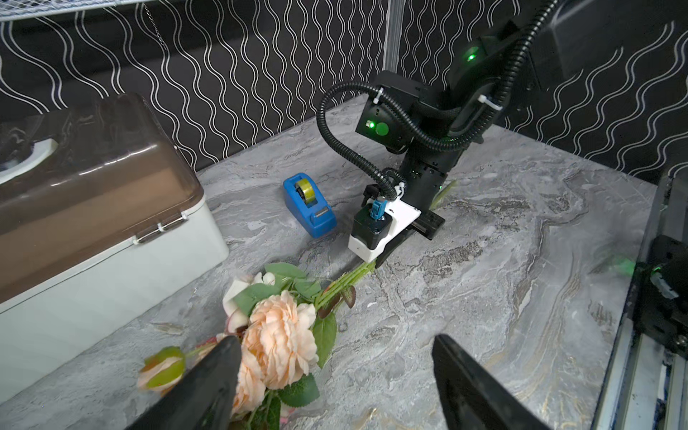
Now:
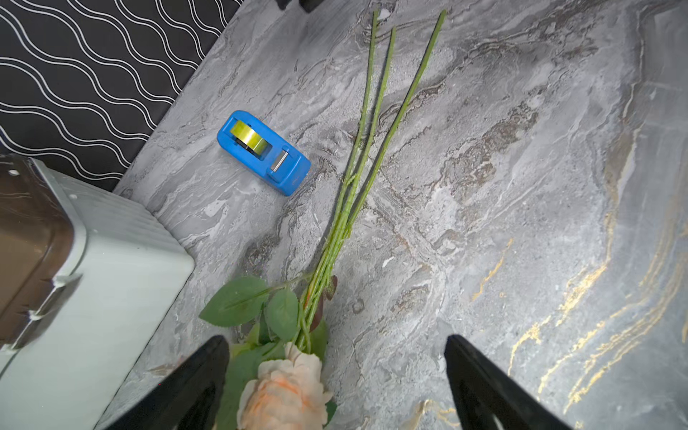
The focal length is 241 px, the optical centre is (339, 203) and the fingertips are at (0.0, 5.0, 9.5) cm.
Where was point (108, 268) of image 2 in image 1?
[197, 227]
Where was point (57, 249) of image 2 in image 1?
[192, 199]
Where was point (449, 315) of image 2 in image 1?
[404, 353]
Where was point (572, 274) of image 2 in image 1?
[486, 351]
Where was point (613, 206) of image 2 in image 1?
[515, 318]
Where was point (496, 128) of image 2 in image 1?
[458, 249]
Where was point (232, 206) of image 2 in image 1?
[270, 229]
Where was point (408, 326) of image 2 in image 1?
[374, 352]
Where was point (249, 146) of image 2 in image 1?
[304, 196]
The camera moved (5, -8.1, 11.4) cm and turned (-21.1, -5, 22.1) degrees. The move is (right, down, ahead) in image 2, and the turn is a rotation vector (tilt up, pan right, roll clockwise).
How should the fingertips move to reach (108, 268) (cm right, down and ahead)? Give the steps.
Match in image 1: (197, 227)
Lens distortion: small
With the camera's turn undone = (197, 227) rotated by (21.1, 5, -22.1) degrees = (226, 186)
Disparity in x = 226 − 108 = 118 px
Pixels from centre = 226 − 339 = -113 px
Depth = (focal length × move right − pixels from centre × move ahead) / disparity = (241 × 5 − (-113) × 11.4) / 118 = (1205 − (-1288.2)) / 118 = 2493.2 / 118 = 21.1 cm
Right of the camera ≈ -20.3 cm
Down from the camera ≈ 5.4 cm
Offset = (right, down, depth) − fingertips = (-20.3, 5.4, 21.1) − (0.0, 5.0, 9.5) = (-20.3, 0.4, 11.6) cm
Would closing now pinch that exact spot? no
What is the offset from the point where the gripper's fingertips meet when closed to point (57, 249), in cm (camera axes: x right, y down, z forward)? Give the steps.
Match in image 1: (192, 199)
Lens distortion: small
With the camera's turn undone = (192, 199) rotated by (21.1, 5, -22.1) degrees = (207, 163)
Disparity in x = 207 − 57 = 150 px
Pixels from centre = 207 − 339 = -132 px
Depth = (focal length × move right − pixels from centre × move ahead) / disparity = (241 × 5 − (-132) × 11.4) / 150 = (1205 − (-1504.8)) / 150 = 2709.8 / 150 = 18.1 cm
Right of the camera = (x − centre x) × depth / focal length = (57 − 339) × 18.1 / 241 = -21.2 cm
Down from the camera = (y − centre y) × depth / focal length = (249 − 203) × 18.1 / 241 = 3.5 cm
Offset = (right, down, depth) − fingertips = (-21.2, 3.5, 18.1) − (0.0, 5.0, 9.5) = (-21.2, -1.5, 8.6) cm
Would closing now pinch that exact spot? no
